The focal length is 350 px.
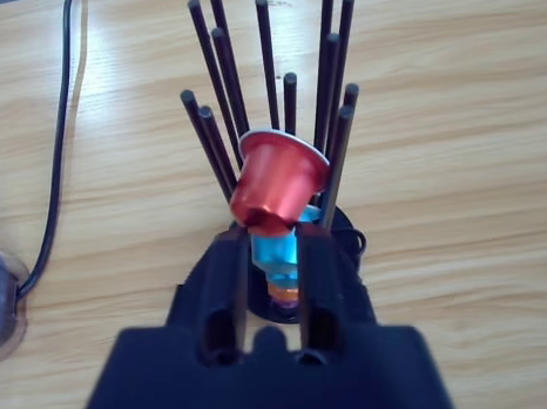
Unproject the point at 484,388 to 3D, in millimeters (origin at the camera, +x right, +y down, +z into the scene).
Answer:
(150, 130, 231)

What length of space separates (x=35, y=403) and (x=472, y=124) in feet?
1.397

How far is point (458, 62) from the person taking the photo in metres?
0.350

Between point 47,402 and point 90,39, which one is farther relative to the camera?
point 90,39

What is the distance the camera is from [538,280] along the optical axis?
0.261m

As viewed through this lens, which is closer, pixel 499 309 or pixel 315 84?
pixel 499 309

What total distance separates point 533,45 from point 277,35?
0.250 meters

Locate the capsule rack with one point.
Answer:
[272,128]

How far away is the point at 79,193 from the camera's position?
317mm

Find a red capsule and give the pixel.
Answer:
[275, 181]

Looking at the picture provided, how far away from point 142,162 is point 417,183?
24.4cm

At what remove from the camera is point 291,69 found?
359 millimetres

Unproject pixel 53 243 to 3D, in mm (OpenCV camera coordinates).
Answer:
(-189, 33, 298)

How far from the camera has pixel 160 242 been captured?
293mm

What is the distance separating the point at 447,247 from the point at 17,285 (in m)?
0.348

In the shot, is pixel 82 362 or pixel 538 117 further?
pixel 538 117

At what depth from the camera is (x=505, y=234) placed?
0.277 meters

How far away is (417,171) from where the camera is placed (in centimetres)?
30.6

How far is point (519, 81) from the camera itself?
1.106 feet
